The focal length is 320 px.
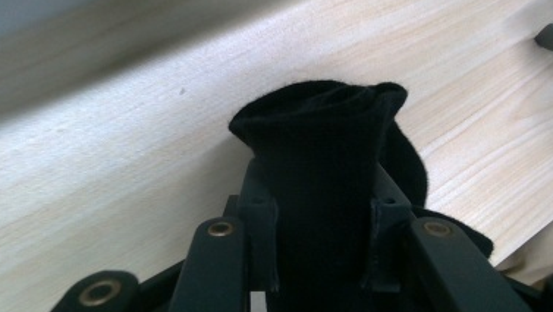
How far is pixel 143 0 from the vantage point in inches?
4.63

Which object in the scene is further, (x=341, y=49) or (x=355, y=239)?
(x=341, y=49)

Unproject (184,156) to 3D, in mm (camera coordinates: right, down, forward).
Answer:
(-37, 0, 127)

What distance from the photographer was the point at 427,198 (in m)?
0.165

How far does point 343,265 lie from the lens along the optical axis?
0.086 metres

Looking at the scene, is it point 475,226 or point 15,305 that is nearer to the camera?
point 15,305

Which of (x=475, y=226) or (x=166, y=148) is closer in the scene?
(x=166, y=148)

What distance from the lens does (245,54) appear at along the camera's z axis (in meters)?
0.131

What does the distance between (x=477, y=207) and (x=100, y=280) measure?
186 mm

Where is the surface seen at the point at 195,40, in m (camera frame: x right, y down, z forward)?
(-0.032, -0.045, 0.124)

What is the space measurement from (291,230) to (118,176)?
0.244 ft

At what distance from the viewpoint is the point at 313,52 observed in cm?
13.9

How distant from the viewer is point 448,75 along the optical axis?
0.529 feet

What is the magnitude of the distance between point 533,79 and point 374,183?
0.158 metres

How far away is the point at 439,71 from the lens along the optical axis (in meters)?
0.159

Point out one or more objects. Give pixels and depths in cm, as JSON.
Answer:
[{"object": "cloth", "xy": [327, 164], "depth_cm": 8.3}]

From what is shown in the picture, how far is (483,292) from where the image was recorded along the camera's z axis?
5.2 centimetres
